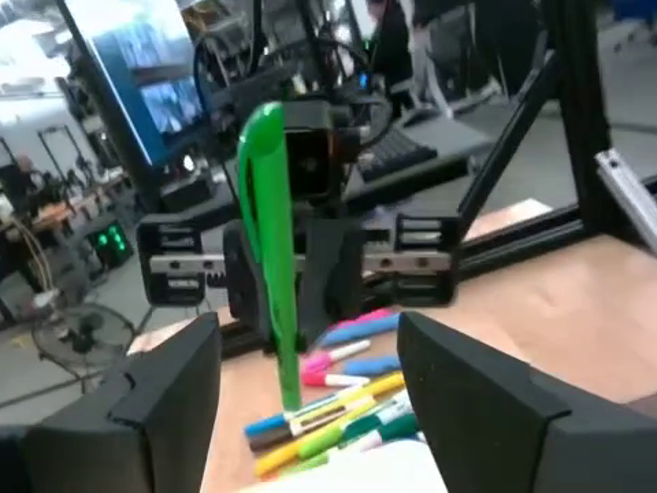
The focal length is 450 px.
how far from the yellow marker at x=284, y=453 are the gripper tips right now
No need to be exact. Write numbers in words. thirty-seven centimetres
